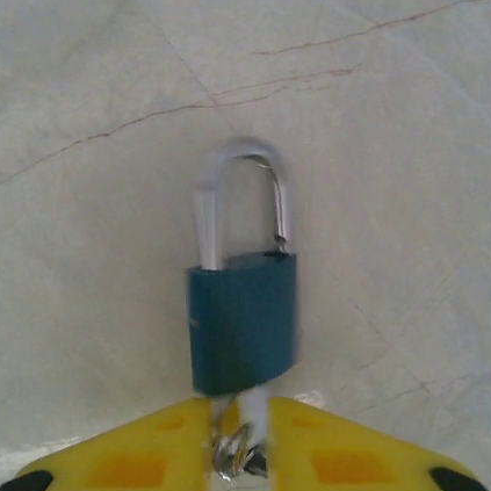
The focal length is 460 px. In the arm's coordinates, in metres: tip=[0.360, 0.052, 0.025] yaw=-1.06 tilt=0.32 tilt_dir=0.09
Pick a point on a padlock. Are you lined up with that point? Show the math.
Padlock: at (242, 324)
Going straight down, the gripper lands at: (235, 410)
Gap right in the image ≈ 0.001 m
Gap up in the image ≈ 0.020 m
Image right, in the arm's axes = (cos(yaw), sin(yaw)) = (cos(-1.06), sin(-1.06)) = (0.489, -0.872)
Image up, in the arm's axes = (-sin(yaw), cos(yaw)) = (0.872, 0.489)
Move = gap right * image right + gap up * image up = 0.001 * (0.489, -0.872) + 0.020 * (0.872, 0.489) = (0.018, 0.009) m
Goal = tip + move = (0.360, 0.052) + (0.018, 0.009) = (0.378, 0.061) m
Length of the move = sqrt(0.018^2 + 0.009^2) = 0.02012 m
Lined up (within 0.02 m)? 0.02012 >= 0.02, so no
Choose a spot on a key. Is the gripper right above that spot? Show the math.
Key: at (232, 455)
Going straight down, the gripper lands at: (235, 410)
Gap right in the image ≈ 0.000 m
Gap up in the image ≈ -0.010 m
Image right, in the arm's axes = (cos(yaw), sin(yaw)) = (cos(-1.06), sin(-1.06)) = (0.489, -0.872)
Image up, in the arm's axes = (-sin(yaw), cos(yaw)) = (0.872, 0.489)
Move = gap right * image right + gap up * image up = 0.000 * (0.489, -0.872) + (-0.010) * (0.872, 0.489) = (-0.009, -0.005) m
Goal = tip + move = (0.360, 0.052) + (-0.009, -0.005) = (0.351, 0.047) m
Length of the move = sqrt((-0.009)^2 + (-0.005)^2) = 0.010 m
Lined up (within 0.02 m)? 0.010 < 0.02, so yes
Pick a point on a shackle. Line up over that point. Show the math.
Shackle: at (243, 156)
Going straight down, the gripper lands at: (235, 410)
Gap right in the image ≈ 0.003 m
Gap up in the image ≈ 0.053 m
Image right, in the arm's axes = (cos(yaw), sin(yaw)) = (cos(-1.06), sin(-1.06)) = (0.489, -0.872)
Image up, in the arm's axes = (-sin(yaw), cos(yaw)) = (0.872, 0.489)
Move = gap right * image right + gap up * image up = 0.003 * (0.489, -0.872) + 0.053 * (0.872, 0.489) = (0.048, 0.023) m
Goal = tip + move = (0.360, 0.052) + (0.048, 0.023) = (0.408, 0.075) m
Length of the move = sqrt(0.048^2 + 0.023^2) = 0.053 m
Lined up already (within 0.02 m)? 0.053 >= 0.02, so no
